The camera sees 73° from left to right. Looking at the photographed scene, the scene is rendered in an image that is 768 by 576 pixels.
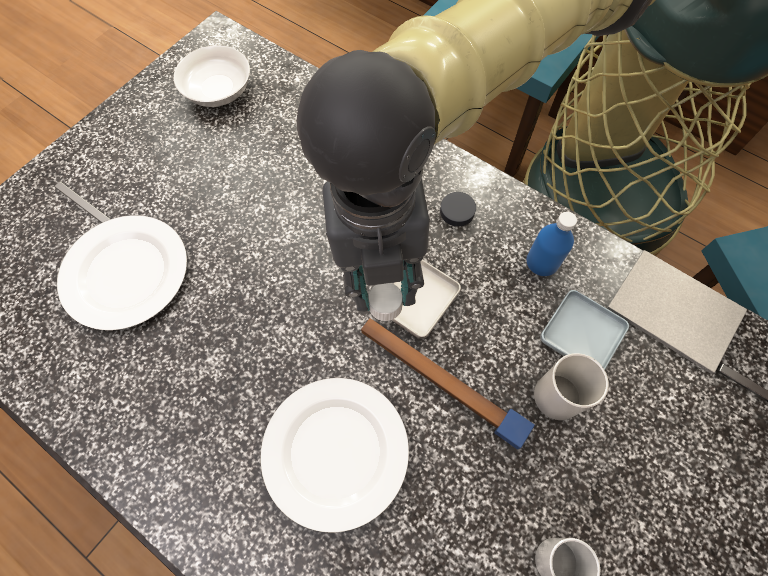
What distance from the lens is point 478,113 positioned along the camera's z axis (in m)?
0.361

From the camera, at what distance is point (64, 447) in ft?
3.065

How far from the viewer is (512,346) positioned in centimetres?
100.4

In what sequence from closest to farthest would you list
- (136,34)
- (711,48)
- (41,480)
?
(711,48) < (41,480) < (136,34)

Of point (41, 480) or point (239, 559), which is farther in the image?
point (41, 480)

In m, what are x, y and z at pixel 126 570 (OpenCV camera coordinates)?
(-0.757, 0.830, 1.526)

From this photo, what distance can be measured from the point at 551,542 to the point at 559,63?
1.403 metres

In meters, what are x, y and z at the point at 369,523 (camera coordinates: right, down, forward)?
(-0.025, 0.399, 0.879)

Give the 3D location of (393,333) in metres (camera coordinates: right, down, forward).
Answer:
(0.019, 0.089, 1.017)

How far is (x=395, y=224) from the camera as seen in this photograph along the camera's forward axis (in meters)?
0.389

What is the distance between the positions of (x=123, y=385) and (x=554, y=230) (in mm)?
856

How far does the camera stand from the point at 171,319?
1.033 metres

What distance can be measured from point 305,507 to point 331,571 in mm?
108

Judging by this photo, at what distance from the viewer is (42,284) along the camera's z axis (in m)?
1.067

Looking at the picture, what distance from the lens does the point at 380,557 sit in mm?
858

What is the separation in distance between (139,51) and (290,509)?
231.1cm

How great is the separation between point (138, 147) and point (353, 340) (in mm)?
696

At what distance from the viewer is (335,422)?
0.943 meters

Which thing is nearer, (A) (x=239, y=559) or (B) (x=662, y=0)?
(A) (x=239, y=559)

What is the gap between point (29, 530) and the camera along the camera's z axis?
1.571m

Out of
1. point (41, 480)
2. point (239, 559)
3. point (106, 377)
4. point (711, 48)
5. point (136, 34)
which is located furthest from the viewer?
point (136, 34)

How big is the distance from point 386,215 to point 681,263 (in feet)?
6.232

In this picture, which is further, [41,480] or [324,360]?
[41,480]
